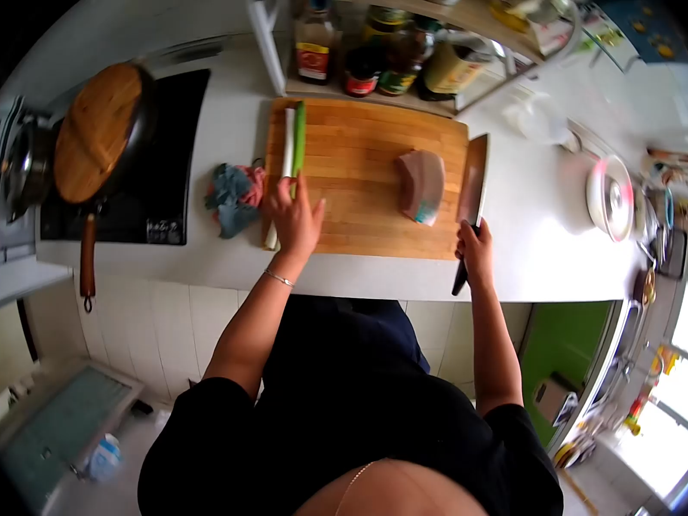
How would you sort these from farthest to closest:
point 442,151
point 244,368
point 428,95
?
1. point 442,151
2. point 428,95
3. point 244,368

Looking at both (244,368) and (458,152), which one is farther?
(458,152)

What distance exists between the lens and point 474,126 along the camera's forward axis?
0.563m

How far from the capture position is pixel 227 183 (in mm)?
463

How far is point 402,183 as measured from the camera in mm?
512

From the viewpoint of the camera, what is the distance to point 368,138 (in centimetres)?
50.0

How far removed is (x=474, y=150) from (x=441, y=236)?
0.196m

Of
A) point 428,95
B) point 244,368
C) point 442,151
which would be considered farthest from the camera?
point 442,151

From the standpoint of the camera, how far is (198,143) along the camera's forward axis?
48.5 centimetres

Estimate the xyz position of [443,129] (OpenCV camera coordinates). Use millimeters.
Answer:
(217, -285, 503)

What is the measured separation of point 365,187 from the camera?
518mm

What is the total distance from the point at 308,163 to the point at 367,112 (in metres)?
0.164

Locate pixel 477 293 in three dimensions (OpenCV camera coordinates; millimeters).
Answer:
(218, 57, 390)

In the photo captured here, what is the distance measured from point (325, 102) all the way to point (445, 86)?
239 mm

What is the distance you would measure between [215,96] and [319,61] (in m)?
0.287

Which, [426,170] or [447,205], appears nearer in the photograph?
[426,170]

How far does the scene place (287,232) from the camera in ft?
1.376

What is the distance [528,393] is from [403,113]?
1.561 m

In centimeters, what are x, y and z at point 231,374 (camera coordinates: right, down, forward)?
(-14.4, 14.6, 29.0)

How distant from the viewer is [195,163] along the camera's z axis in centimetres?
49.1

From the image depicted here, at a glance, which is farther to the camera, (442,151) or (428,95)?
(442,151)

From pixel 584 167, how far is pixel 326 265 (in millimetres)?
843

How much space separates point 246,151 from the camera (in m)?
0.497
